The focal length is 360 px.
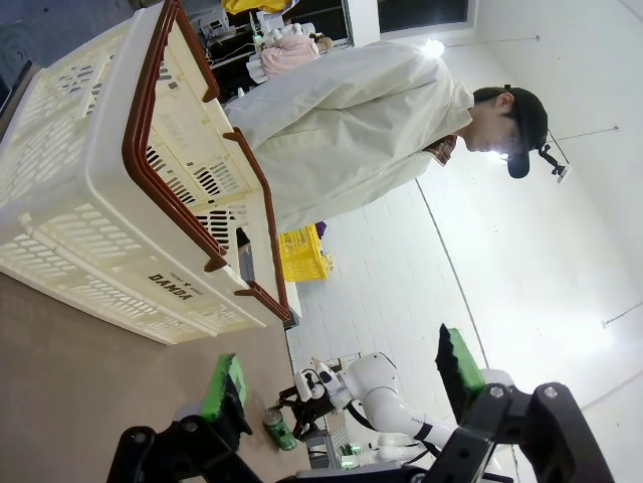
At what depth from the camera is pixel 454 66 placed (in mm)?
5627

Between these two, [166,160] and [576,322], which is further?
[576,322]

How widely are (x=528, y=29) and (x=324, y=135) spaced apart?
19.389 ft

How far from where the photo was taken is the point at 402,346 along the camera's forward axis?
4.461 m

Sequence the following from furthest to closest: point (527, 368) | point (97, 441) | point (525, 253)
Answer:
point (525, 253), point (527, 368), point (97, 441)

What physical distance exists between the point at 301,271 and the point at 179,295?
3.973ft

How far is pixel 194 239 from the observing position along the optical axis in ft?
0.910

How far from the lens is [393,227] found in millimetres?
5053

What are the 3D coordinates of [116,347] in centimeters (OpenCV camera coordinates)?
(-26.2, 12.6, 40.0)

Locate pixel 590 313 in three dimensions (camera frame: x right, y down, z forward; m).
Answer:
(3.674, 0.893, 3.980)

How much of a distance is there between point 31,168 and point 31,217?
49 millimetres

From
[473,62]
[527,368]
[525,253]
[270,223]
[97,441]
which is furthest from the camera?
[473,62]

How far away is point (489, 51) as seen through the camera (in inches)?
220.97

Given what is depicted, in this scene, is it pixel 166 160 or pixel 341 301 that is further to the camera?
pixel 341 301

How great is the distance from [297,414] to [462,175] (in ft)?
16.460

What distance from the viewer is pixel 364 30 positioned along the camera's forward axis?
511.6 centimetres

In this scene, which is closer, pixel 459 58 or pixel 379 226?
pixel 379 226

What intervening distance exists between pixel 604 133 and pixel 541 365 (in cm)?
333.6

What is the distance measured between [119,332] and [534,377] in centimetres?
487.3

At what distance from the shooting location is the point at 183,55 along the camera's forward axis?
365mm

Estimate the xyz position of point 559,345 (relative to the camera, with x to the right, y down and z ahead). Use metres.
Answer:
(3.122, 1.283, 3.970)

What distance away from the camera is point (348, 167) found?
882mm

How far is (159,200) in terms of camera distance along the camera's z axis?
22.7 centimetres
